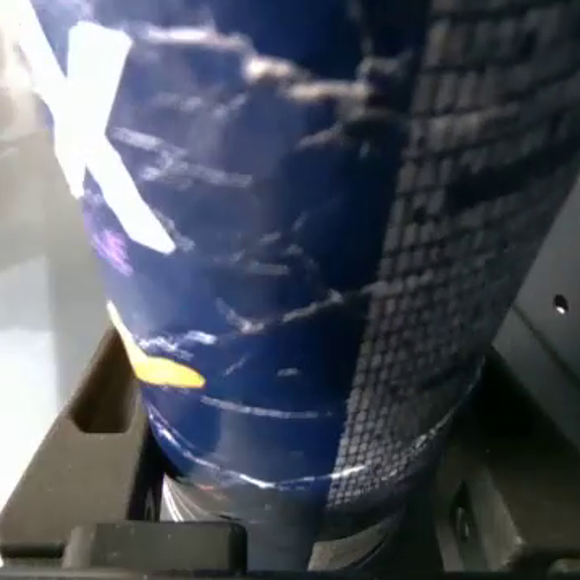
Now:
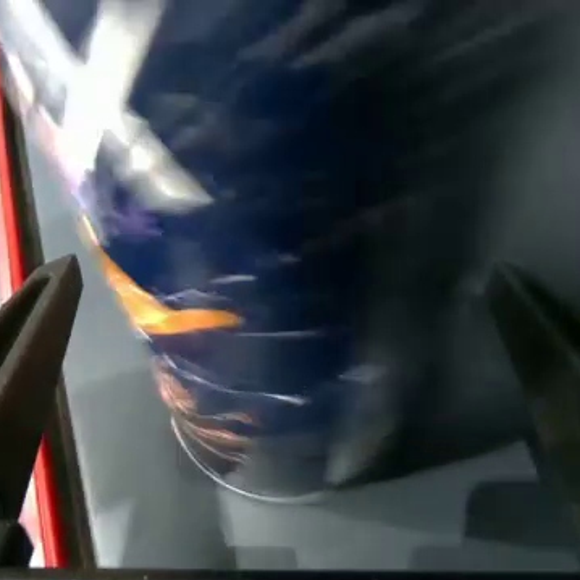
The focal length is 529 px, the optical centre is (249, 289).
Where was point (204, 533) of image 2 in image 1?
out of view
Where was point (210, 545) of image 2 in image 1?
out of view
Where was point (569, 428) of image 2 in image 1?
on the gripper
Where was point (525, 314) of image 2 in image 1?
on the gripper
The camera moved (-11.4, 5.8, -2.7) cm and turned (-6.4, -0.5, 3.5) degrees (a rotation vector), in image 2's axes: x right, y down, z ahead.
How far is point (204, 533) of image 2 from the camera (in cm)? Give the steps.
Match in image 1: out of view, so can't triangulate
Depth ≈ 14.2 cm
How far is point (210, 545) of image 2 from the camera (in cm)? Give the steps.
Match in image 1: out of view, so can't triangulate
Depth ≈ 14.0 cm
